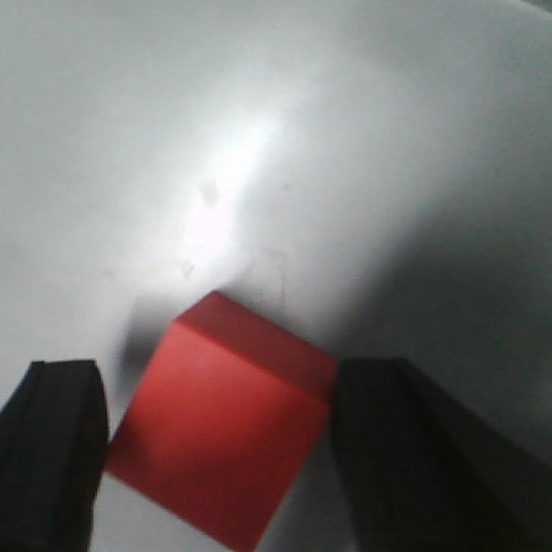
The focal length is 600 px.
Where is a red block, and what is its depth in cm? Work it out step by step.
Pixel: (222, 436)
Opposite edges: (143, 373), (302, 464)
Apparent size = sqrt((302 - 143)**2 + (464 - 373)**2) = 183 px
Real size ~ 3.4 cm
Depth = focal length * real size / apparent size = 600 * 3.4 / 183 = 11.1 cm
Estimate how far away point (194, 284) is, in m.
0.151
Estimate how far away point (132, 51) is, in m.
0.151
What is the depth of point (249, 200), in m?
0.147
